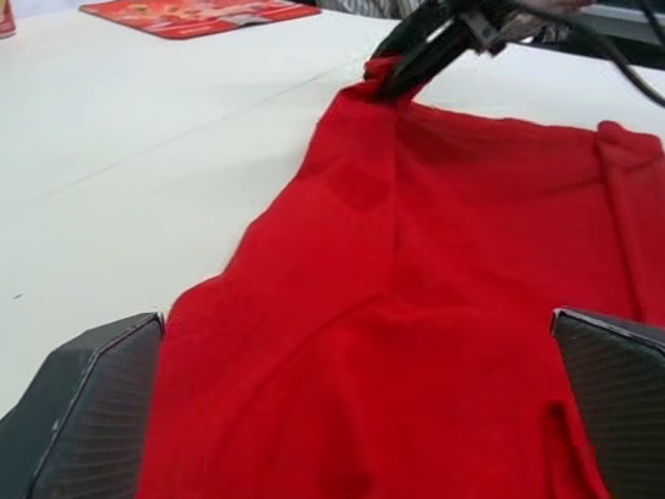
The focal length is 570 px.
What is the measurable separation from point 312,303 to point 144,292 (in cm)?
7.3

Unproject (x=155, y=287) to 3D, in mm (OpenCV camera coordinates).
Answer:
(-78, 17, 243)

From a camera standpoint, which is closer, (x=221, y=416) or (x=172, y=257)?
(x=221, y=416)

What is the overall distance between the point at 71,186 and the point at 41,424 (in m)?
0.289

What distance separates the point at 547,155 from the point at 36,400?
0.382 m

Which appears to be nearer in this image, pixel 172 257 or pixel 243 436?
pixel 243 436

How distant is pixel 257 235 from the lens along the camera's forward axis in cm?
27.7

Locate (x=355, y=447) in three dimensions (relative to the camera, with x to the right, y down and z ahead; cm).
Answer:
(0.7, 6.0, 16.8)

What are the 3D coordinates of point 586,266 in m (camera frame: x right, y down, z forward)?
(0.125, 0.009, 0.288)

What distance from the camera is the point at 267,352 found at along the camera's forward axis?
0.674 feet

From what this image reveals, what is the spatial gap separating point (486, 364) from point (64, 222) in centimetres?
21.6

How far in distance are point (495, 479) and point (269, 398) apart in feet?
0.242

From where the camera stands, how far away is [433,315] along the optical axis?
0.229 metres

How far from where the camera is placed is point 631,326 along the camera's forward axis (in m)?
0.086

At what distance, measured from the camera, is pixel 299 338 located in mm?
213

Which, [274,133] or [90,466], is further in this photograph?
[274,133]

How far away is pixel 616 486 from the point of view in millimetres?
82

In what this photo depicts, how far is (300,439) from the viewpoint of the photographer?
172 mm

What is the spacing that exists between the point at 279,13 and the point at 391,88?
40.9 centimetres

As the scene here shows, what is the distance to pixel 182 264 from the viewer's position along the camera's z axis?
0.851 ft

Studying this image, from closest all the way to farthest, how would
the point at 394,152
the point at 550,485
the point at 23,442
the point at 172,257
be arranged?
1. the point at 23,442
2. the point at 550,485
3. the point at 172,257
4. the point at 394,152

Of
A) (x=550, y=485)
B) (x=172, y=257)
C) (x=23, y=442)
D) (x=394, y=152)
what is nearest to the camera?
(x=23, y=442)

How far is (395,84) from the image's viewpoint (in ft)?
1.369
